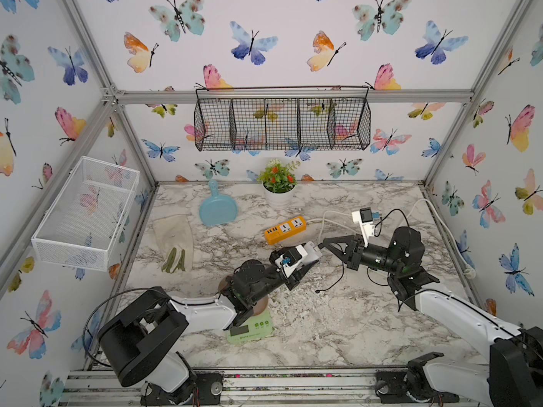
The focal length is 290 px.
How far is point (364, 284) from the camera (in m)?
0.942
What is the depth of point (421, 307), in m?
0.600
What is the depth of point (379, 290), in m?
0.933
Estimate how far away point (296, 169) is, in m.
1.063
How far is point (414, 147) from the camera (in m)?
1.138
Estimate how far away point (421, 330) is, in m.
0.854
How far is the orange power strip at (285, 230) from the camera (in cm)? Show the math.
Endpoints: (264, 238), (306, 221)
Actual size ≈ 16.8 cm
Apparent size = √((306 − 264)² + (238 − 221)²) = 45 px
Depth = focal length × actual size / apparent size = 290 × 16.8 / 45 = 108.3 cm
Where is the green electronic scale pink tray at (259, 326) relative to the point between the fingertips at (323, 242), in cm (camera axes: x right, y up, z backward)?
-17.1, -25.2, -8.8
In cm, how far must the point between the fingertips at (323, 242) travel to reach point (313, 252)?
3.6
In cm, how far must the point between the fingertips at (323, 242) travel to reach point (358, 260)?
10.5
